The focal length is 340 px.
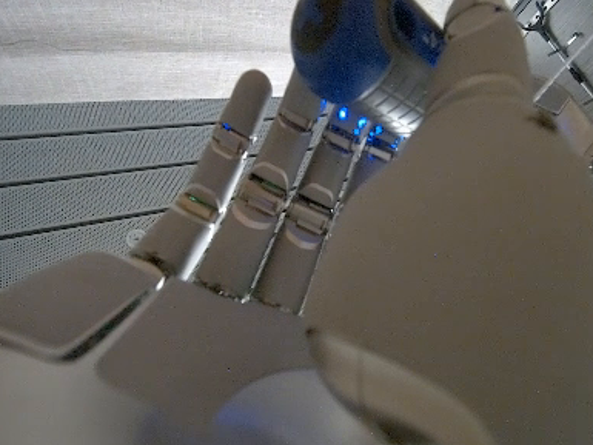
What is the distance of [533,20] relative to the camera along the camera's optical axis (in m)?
2.053

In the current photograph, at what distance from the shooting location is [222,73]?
723 mm

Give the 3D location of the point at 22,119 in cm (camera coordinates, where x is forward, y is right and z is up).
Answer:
(137.8, -110.2, 38.5)

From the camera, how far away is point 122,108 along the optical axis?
153.8 centimetres

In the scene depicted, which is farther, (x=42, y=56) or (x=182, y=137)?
(x=182, y=137)

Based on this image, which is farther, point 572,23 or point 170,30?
point 572,23

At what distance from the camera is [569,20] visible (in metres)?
1.896

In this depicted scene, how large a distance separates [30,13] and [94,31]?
84 mm

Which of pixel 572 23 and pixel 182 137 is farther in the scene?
pixel 572 23

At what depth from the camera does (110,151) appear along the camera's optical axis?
145.7 cm

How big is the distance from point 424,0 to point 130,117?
4.261ft

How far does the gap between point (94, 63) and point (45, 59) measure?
2.84 inches

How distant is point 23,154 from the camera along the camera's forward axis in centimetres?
132.5

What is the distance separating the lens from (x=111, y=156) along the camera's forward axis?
4.762 ft

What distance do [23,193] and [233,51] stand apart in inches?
42.20

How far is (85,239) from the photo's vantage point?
129.4 centimetres

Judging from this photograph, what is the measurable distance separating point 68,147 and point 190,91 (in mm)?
973

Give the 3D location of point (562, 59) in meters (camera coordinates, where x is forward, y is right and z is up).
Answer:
(1.948, 1.539, 0.873)

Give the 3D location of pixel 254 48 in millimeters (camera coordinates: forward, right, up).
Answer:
(700, -85, 332)

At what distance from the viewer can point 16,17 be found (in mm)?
511

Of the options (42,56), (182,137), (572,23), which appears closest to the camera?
(42,56)

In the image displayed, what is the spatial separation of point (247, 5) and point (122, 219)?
1.038 meters

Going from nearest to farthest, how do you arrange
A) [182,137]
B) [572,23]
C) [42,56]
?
[42,56] → [182,137] → [572,23]
